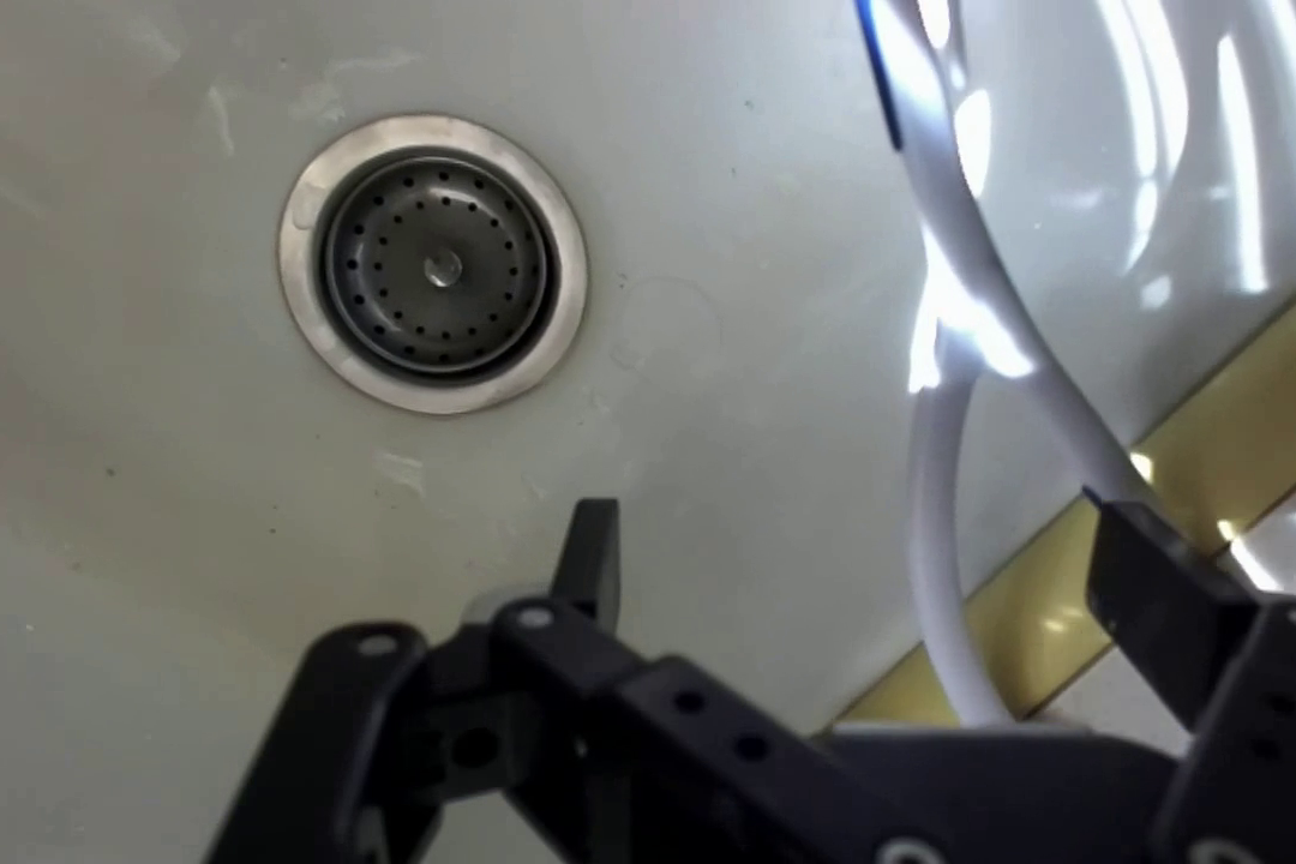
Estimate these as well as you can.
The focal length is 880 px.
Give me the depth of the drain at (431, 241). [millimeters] 326mm.
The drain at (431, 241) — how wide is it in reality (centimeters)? 10.9cm.
